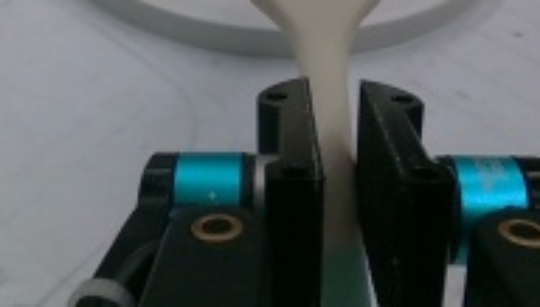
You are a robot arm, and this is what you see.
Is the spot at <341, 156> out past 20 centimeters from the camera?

no

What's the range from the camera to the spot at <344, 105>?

10.3 centimeters

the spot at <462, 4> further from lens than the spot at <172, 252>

yes

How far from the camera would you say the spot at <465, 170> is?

8.1 centimeters

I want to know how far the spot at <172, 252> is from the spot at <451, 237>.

3.6 centimeters

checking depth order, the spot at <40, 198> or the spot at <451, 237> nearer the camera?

the spot at <451, 237>

